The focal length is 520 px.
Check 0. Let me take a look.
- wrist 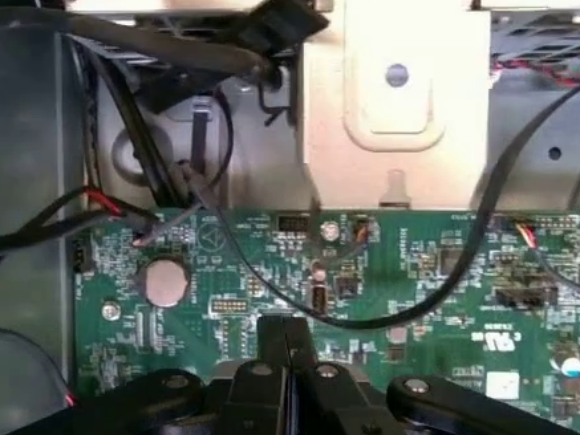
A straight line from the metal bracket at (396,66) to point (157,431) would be 104 mm long.
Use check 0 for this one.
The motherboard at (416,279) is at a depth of 231 mm.
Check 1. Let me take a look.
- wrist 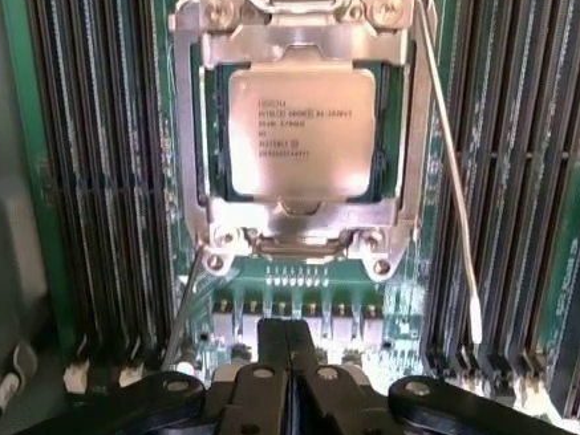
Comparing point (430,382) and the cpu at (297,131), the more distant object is the cpu at (297,131).
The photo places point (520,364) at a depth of 188 mm.
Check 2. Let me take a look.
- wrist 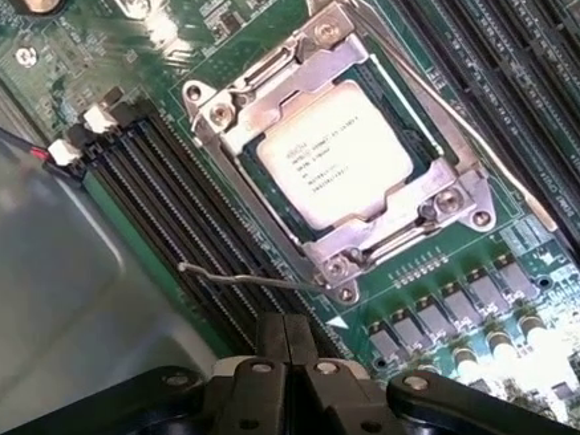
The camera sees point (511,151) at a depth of 176 mm.
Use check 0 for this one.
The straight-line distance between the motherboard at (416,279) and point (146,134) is 133 mm.
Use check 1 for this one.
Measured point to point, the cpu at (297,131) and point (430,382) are 79 mm apart.
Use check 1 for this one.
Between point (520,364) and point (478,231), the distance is 52 mm.
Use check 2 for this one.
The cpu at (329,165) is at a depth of 182 mm.
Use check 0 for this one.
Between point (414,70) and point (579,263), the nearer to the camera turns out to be point (414,70).
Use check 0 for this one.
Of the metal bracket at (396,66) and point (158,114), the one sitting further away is point (158,114).
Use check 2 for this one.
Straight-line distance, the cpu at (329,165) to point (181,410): 104 mm.
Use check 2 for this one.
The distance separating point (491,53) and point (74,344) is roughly 162 mm.
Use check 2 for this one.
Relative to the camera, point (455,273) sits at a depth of 196 mm.
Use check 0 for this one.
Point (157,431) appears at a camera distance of 96 mm.
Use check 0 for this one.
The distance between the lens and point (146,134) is 224 mm.
